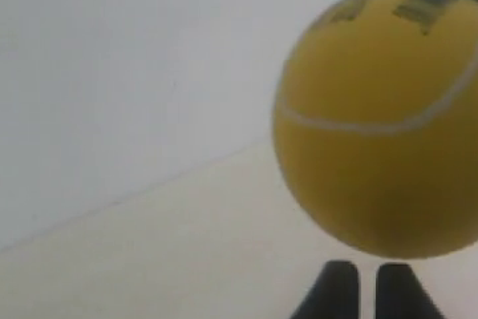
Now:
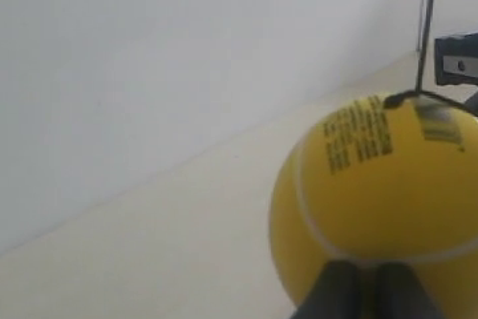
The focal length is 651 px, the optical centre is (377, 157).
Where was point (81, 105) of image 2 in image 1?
[157, 78]
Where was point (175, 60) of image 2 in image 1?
[247, 42]
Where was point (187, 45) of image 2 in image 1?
[259, 28]
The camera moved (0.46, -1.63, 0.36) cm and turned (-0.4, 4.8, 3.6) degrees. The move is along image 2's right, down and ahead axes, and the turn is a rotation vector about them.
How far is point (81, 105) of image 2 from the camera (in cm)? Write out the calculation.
In image 1: (157, 78)
Lens distortion: small
With the camera's turn undone = (157, 78) rotated by (0.4, -4.8, -3.6) degrees = (89, 87)
Parallax in y = 87 - 105 = -18 px
Pixels from centre = 87 - 157 = -70 px
Depth = (focal length · move down - pixels from centre · move ahead) / parallax = (651 · (-1.63) - (-70) · 0.36) / (-18) = (-1061.13 - (-25.2)) / (-18) = -1035.93 / (-18) = 57.6 cm
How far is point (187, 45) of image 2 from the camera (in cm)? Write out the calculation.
In image 1: (259, 28)
Lens distortion: small
With the camera's turn undone = (259, 28) rotated by (0.4, -4.8, -3.6) degrees = (193, 30)
Parallax in y = 30 - 45 = -15 px
Pixels from centre = 30 - 157 = -127 px
Depth = (focal length · move down - pixels from centre · move ahead) / parallax = (651 · (-1.63) - (-127) · 0.36) / (-15) = (-1061.13 - (-45.72)) / (-15) = -1015.41 / (-15) = 67.7 cm
